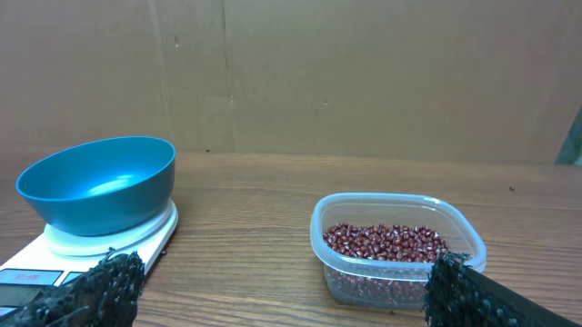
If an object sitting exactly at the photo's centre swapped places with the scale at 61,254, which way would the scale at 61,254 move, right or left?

Right.

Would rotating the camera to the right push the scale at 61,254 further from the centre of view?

Yes.

